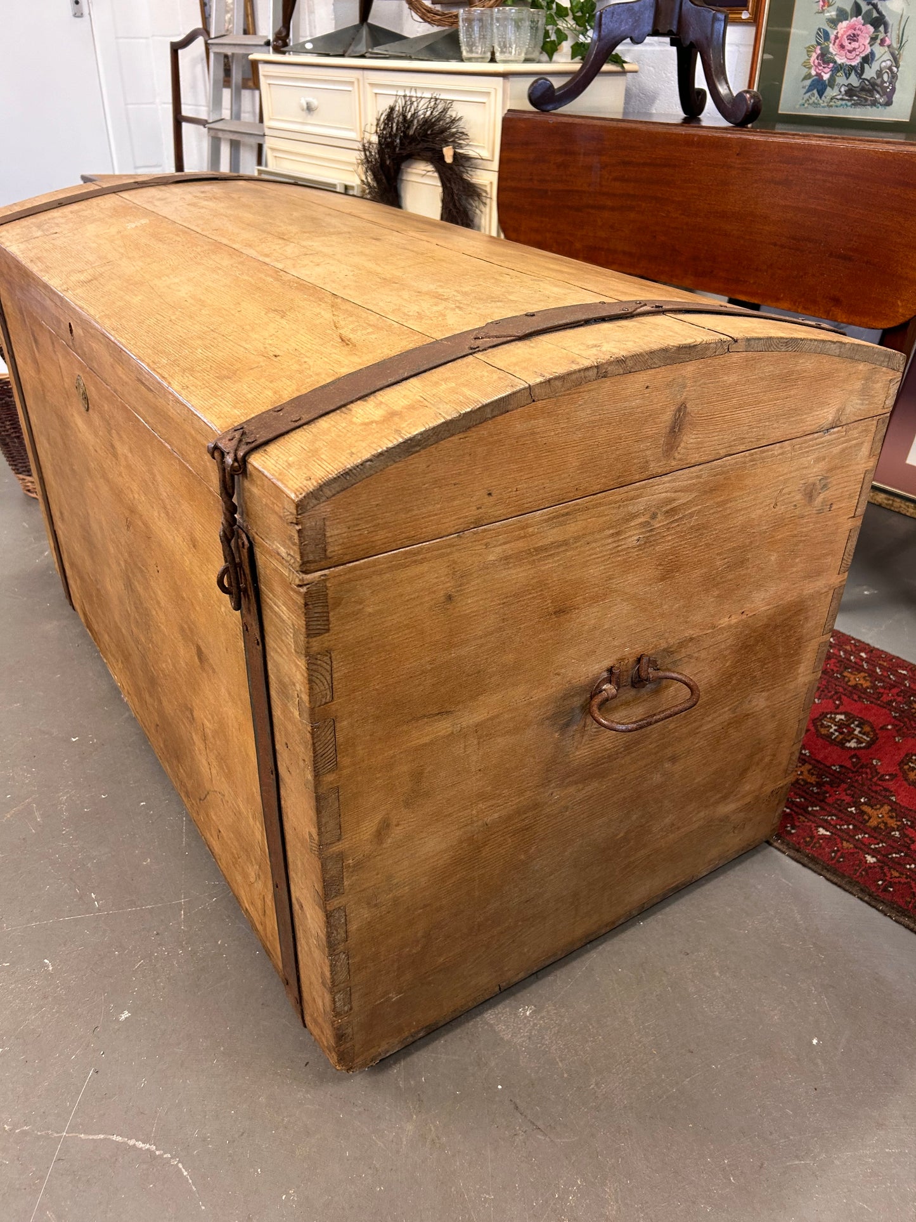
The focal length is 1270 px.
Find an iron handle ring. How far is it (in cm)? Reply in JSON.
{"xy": [639, 681], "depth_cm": 154.3}
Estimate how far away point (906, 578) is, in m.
2.633
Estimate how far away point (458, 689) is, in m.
1.405
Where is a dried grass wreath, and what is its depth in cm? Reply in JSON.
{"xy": [425, 144], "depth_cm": 270.3}
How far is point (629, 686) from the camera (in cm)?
155.2
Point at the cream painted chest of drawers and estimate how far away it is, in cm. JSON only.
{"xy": [366, 87], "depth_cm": 296.0}
